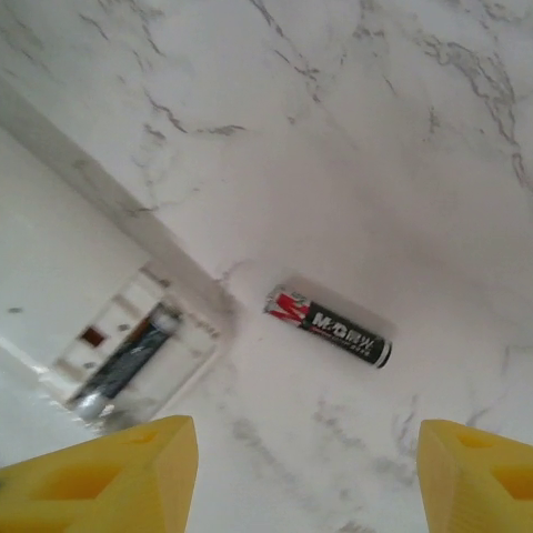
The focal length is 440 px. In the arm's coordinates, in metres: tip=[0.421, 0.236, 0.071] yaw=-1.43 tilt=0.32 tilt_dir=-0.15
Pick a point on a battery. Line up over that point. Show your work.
Battery: at (287, 304)
Where the gripper would land: (293, 357)
Error right in the picture: about -0.002 m
Error up in the picture: about 0.019 m
Picture right, in the arm's axes = (cos(yaw), sin(yaw)) = (cos(-1.43), sin(-1.43)) = (0.140, -0.990)
Picture up, in the arm's axes = (-sin(yaw), cos(yaw)) = (0.990, 0.140)
Move = error right * picture right + error up * picture up = -0.002 * (0.140, -0.990) + 0.019 * (0.990, 0.140) = (0.019, 0.005) m
Target = tip + move = (0.421, 0.236) + (0.019, 0.005) = (0.440, 0.241) m
Length of the move = sqrt(0.019^2 + 0.005^2) = 0.01965 m
Lined up already (within 0.02 m)? 0.01965 < 0.02, so yes
